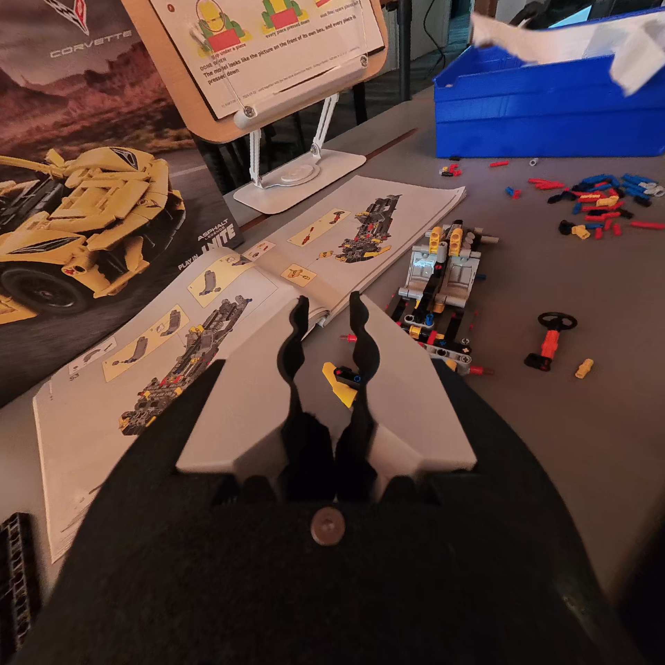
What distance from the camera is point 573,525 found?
0.176ft

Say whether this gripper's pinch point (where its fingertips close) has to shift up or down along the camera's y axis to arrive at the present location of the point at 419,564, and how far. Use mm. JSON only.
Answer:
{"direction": "down", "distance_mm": 52}

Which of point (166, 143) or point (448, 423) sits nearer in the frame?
point (448, 423)

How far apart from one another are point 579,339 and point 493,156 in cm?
34.2

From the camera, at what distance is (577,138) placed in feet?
1.16

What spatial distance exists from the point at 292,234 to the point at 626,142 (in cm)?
42.2

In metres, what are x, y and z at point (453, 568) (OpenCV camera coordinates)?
(0.019, 0.038, 0.045)

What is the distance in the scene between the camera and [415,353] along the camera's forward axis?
9.8 cm

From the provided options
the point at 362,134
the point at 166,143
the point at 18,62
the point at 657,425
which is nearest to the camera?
the point at 657,425

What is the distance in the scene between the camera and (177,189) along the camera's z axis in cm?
32.6

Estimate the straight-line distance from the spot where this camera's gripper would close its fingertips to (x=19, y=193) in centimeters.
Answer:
30.8

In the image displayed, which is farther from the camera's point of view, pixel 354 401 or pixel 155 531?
pixel 354 401

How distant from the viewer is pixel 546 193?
1.097 ft

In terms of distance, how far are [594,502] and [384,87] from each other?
479.8cm

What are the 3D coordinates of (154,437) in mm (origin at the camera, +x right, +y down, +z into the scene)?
(-44, 26, 69)

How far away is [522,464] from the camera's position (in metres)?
0.06

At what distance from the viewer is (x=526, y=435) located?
17.7 centimetres

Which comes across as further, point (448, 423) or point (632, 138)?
point (632, 138)

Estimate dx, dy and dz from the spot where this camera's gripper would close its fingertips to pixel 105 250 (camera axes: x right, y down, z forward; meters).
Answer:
(-0.246, -0.074, 0.150)

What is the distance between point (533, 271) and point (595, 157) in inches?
9.72

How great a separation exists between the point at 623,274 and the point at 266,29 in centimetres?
47.1

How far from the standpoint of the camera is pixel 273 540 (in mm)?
48

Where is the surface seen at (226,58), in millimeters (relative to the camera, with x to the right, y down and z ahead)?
(-125, -323, 329)

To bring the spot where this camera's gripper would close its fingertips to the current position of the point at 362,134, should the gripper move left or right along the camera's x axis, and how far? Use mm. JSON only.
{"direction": "right", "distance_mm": 65}

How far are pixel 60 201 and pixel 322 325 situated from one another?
0.27 meters

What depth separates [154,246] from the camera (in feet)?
1.09

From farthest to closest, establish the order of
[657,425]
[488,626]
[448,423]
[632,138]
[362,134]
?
[362,134] → [632,138] → [657,425] → [448,423] → [488,626]
